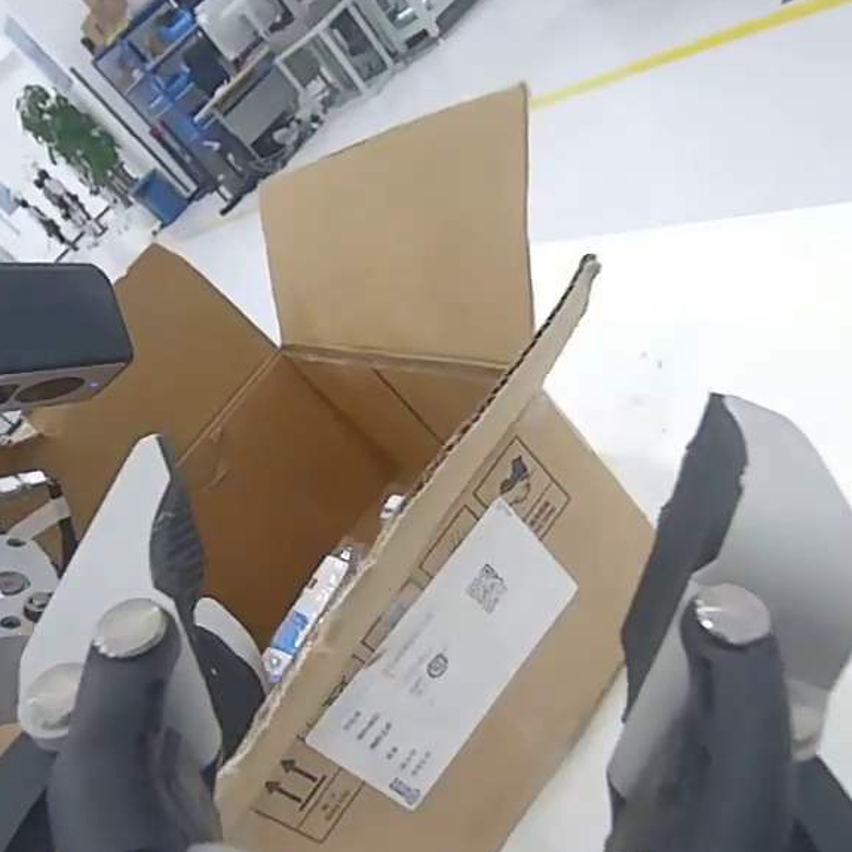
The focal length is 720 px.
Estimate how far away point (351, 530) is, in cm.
62.6
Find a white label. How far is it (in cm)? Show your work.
Location: (449, 653)
Opposite edges: (358, 777), (541, 541)
Size in the image = √((541 - 358)² + (777 - 541)²) = 299 px
Physical size ≈ 12.9 cm
Depth = focal length × physical size / size in the image = 720 × 12.9 / 299 = 31.1 cm
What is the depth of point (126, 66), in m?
5.350
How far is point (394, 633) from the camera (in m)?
0.295
